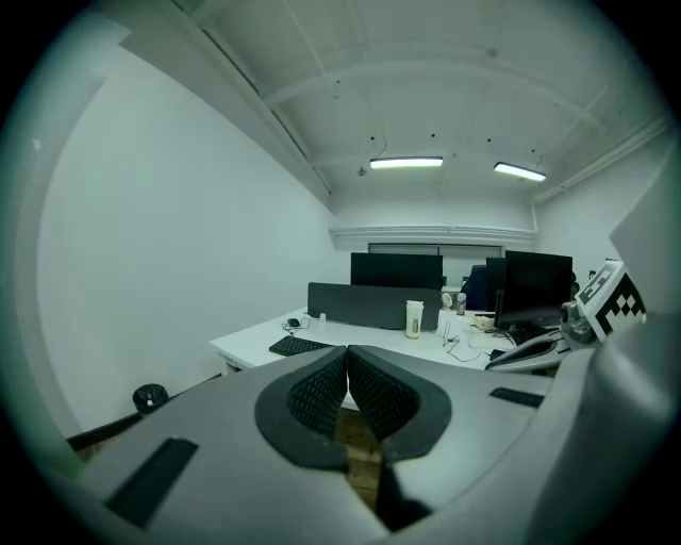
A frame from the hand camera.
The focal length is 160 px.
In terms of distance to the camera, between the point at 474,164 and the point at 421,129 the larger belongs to the point at 474,164.
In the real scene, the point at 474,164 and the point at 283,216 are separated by 3.7 m, point to point.
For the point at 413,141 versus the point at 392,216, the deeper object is the point at 392,216.
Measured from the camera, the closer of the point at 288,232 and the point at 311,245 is the point at 288,232.
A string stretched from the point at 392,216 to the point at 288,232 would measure 2.5 m.
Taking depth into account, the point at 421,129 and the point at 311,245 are 2.8 m apart.
